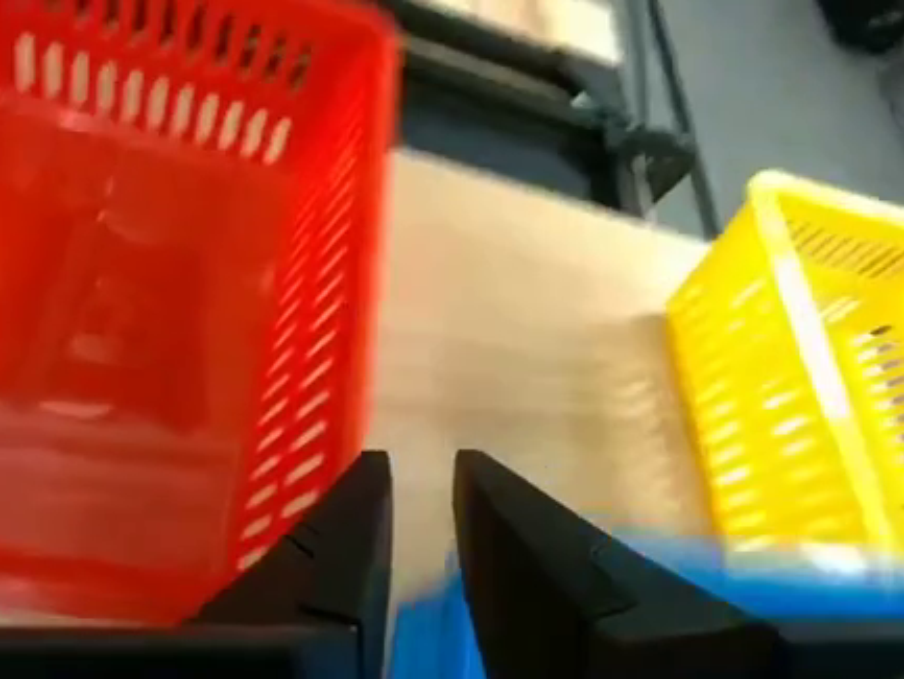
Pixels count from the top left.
How much does the wrist need to advance for the fingertips to be even with the yellow basket seen at (859, 337)? No need to be exact. Answer in a sentence.
The fingertips would draw level with the yellow basket seen at (859, 337) after a forward move of 16 cm.
Please report the left/right offset of the yellow basket seen at (859, 337) from the gripper. No need to be exact. Answer in a sentence.
The arm's lateral step to align the jaws with the yellow basket seen at (859, 337) is 18 cm to the right.
